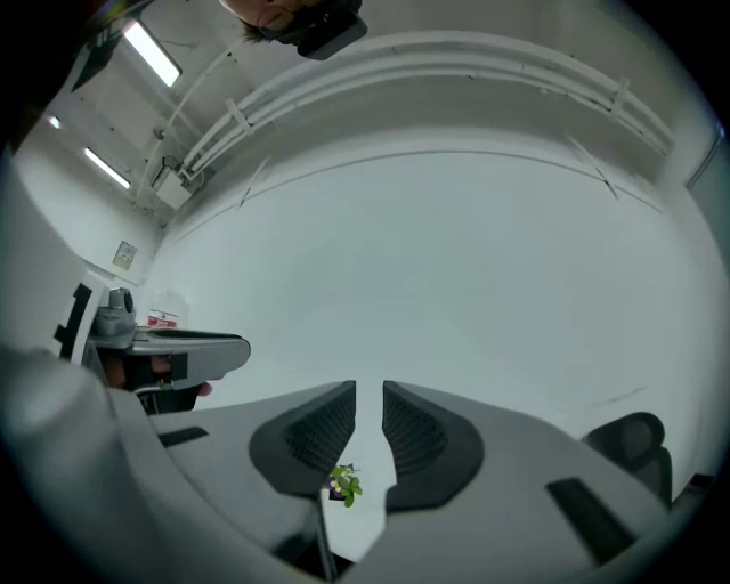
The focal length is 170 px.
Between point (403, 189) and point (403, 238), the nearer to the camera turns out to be point (403, 238).
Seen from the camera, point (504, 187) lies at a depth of 52 cm.
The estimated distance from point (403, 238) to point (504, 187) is 51 cm.
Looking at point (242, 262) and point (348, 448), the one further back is point (242, 262).
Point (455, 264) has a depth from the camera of 48 cm.
